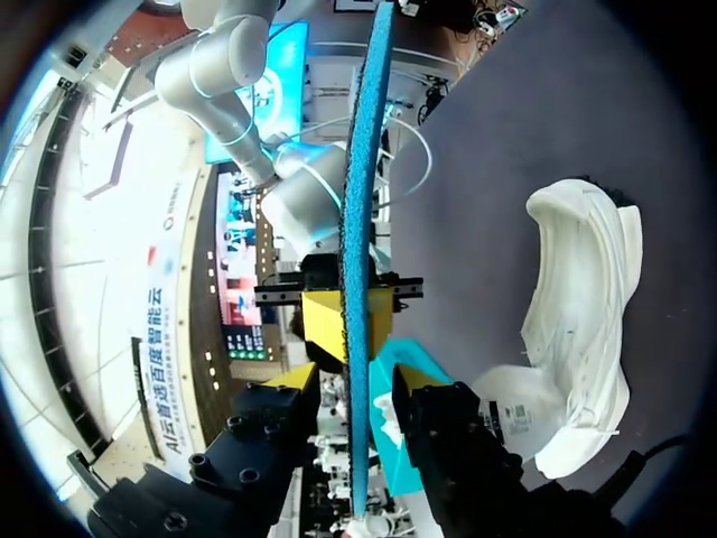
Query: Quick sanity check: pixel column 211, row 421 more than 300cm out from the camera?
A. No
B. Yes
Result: B
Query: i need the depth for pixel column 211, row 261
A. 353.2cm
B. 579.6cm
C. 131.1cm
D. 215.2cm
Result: B
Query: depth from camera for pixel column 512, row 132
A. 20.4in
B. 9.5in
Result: B
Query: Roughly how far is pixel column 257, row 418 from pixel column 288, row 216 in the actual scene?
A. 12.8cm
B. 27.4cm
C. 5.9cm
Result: B
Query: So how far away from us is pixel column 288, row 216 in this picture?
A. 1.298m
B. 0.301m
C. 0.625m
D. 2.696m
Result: B
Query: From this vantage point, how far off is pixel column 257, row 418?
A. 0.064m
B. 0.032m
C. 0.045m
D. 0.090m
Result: A
